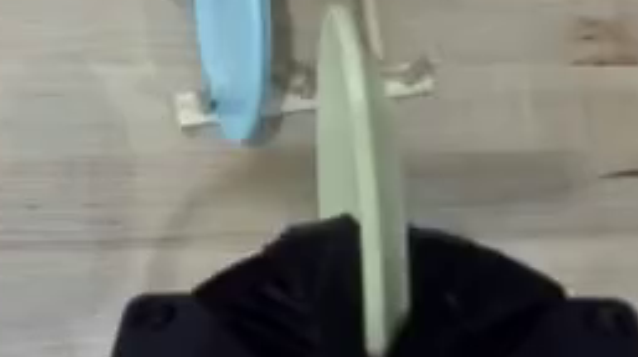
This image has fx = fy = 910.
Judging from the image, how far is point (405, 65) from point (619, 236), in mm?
146 mm

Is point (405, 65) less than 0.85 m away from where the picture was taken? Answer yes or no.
Yes

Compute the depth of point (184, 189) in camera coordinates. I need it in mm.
448 mm

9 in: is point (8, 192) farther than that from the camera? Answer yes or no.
Yes

